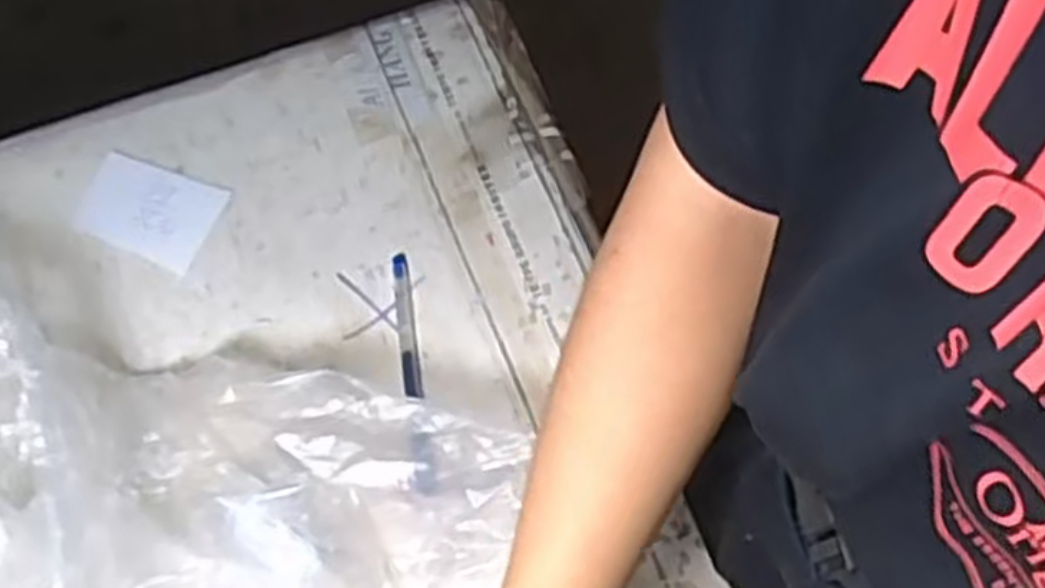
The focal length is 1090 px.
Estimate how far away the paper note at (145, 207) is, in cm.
65.1
